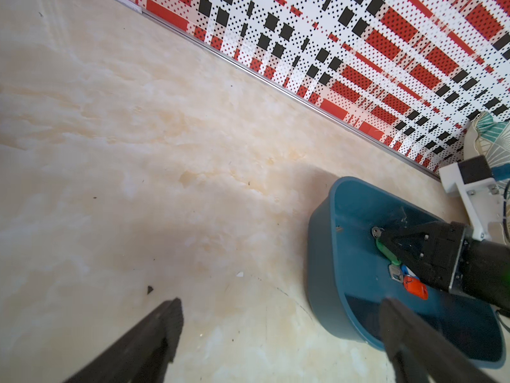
[request] Camera distance of the red tag?
[reply] 12.1 inches
[request] Need the left-right offset of the red tag wrt the fingertips.
[reply] Right by 7.7 inches
